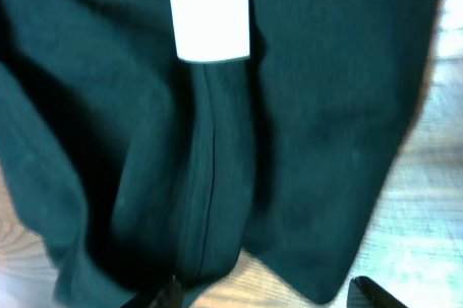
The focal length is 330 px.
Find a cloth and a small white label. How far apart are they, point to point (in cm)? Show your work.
Cloth: pixel (179, 162), depth ≈ 12.3 cm
Small white label: pixel (209, 11), depth ≈ 10.6 cm
Difference in the image plane ≈ 5.0 cm
Depth difference = 12.3 - 10.6 = 1.7 cm
Total distance = sqrt(difference in the image plane^2 + depth difference^2) = sqrt(5.0^2 + 1.7^2) = 5.3 cm
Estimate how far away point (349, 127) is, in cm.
12.4
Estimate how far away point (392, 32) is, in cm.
10.9
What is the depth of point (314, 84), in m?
0.121
